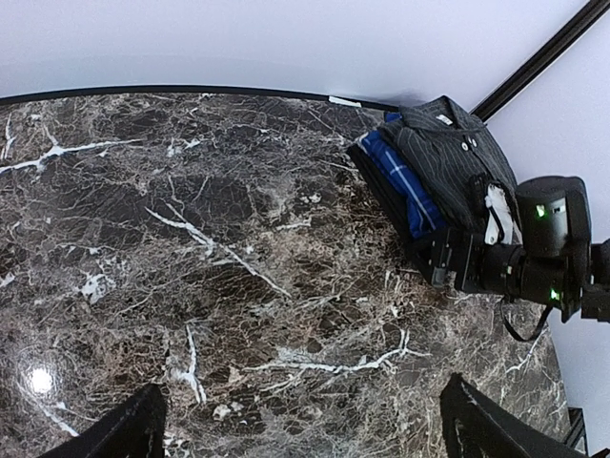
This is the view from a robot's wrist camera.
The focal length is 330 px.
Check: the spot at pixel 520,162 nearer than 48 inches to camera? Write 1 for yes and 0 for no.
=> 1
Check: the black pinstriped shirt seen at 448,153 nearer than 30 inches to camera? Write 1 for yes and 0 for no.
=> 1
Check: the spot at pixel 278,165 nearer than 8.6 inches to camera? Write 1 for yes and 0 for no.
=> 0
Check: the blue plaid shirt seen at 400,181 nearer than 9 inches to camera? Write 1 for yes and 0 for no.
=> 0
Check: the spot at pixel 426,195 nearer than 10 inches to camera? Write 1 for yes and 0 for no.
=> 0
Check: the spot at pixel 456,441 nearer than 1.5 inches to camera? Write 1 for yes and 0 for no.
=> 0
